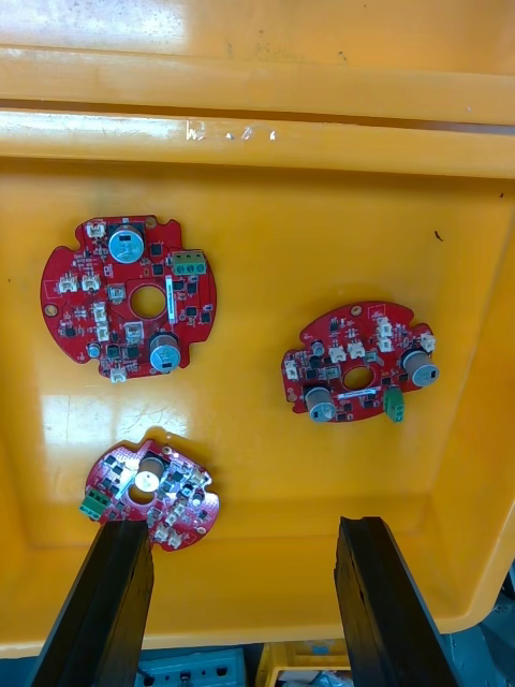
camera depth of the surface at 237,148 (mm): 149
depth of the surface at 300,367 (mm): 249
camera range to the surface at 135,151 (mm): 147
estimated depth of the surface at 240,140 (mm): 148
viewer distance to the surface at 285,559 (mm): 315
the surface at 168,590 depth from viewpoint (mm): 295
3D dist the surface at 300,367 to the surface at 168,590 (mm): 189
